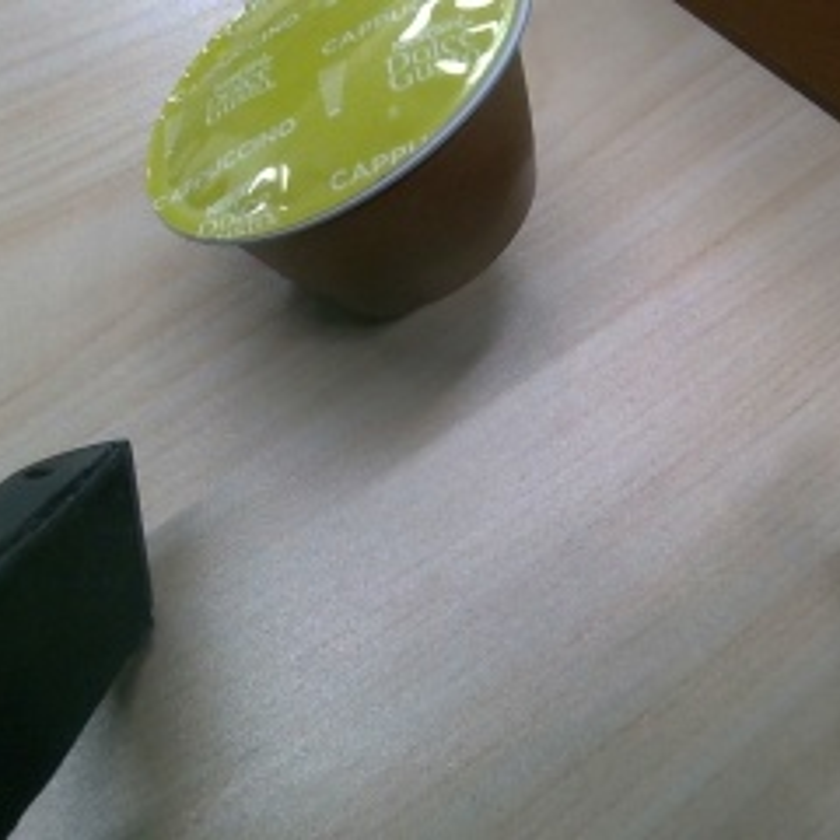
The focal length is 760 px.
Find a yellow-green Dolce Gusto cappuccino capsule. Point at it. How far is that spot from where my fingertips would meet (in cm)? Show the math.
Where the fingertips would meet: pixel (499, 470), depth ≈ 11.4 cm
Yellow-green Dolce Gusto cappuccino capsule: pixel (344, 131), depth ≈ 8.5 cm
Ahead = object depth - fingertip depth = 8.5 - 11.4 = -2.9 cm
Right of the fingertips ≈ -2.0 cm
Down from the fingertips ≈ -4.0 cm
Total distance = √(ahead² + right² + down²) = √((-2.9)² + (-2.0)² + (-4.0)²) = 5.3 cm
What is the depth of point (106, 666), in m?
0.08
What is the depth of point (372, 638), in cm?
9.9
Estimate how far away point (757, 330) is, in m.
0.12
